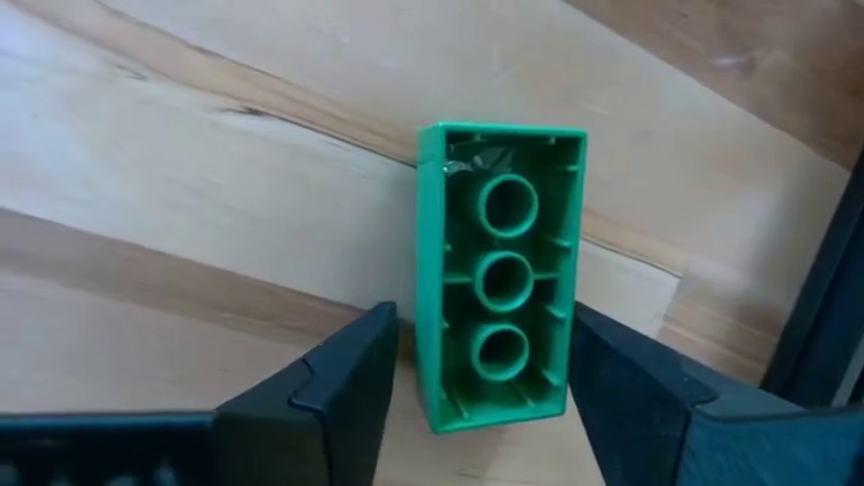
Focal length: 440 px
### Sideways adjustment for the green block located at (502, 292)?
0.3 cm right

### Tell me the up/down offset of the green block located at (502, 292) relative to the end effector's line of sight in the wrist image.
1.2 cm up

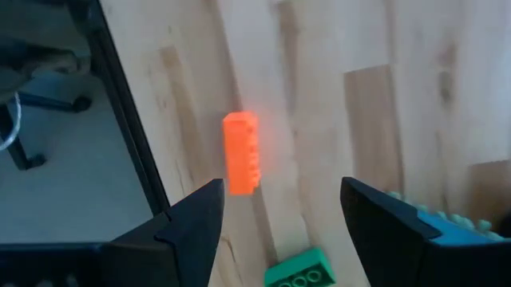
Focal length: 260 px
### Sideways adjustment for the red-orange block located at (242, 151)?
2.5 cm left

